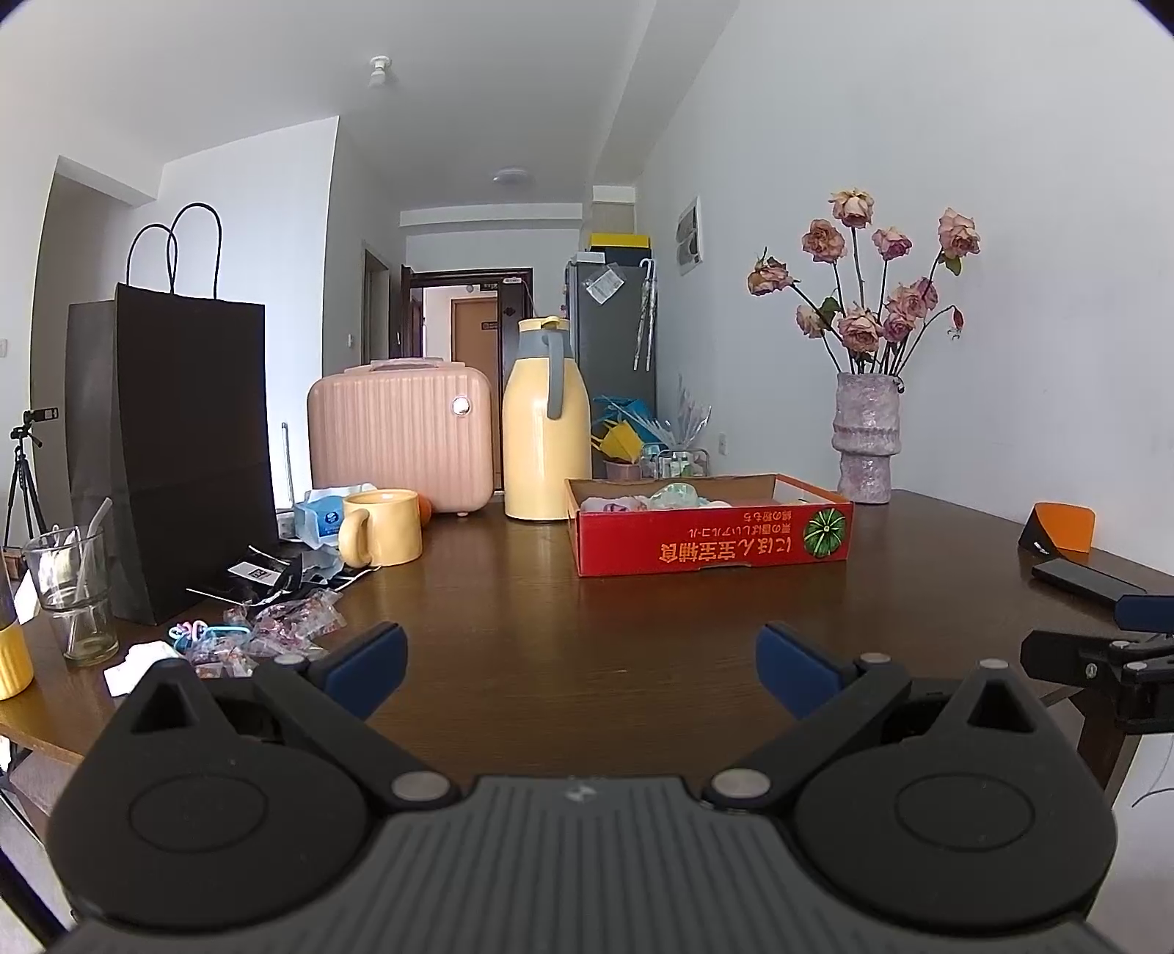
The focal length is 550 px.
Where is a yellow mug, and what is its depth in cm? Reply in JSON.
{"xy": [382, 529], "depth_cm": 60.2}
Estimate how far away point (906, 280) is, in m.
1.007
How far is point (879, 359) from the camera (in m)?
0.892
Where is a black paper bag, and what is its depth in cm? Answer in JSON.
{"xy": [188, 456], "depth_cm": 45.7}
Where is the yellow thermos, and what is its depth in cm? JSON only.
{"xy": [547, 434], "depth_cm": 80.7}
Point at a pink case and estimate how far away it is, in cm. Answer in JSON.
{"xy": [400, 437], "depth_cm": 81.9}
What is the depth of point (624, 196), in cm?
377.9
